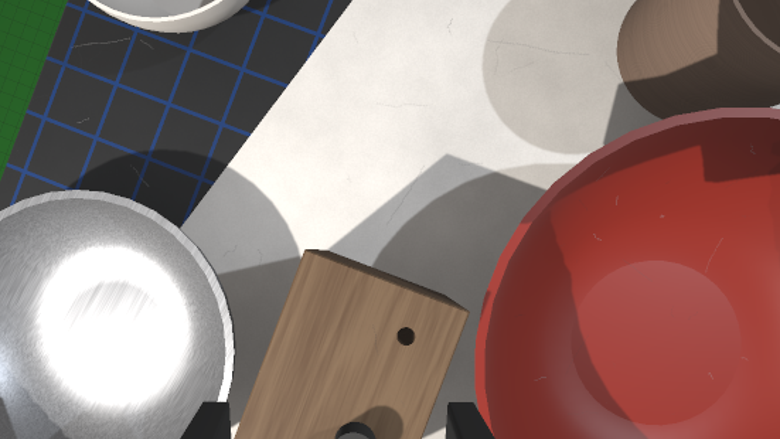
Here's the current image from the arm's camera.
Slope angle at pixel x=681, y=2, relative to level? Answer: 89 degrees
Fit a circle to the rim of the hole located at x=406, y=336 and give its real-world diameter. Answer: 0.5 cm
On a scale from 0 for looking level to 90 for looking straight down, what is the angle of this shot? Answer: 86 degrees
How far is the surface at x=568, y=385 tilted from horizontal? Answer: 10 degrees
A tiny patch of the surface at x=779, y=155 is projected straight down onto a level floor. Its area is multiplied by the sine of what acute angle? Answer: 27 degrees
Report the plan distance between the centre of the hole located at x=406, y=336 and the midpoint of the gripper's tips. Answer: 1.6 cm
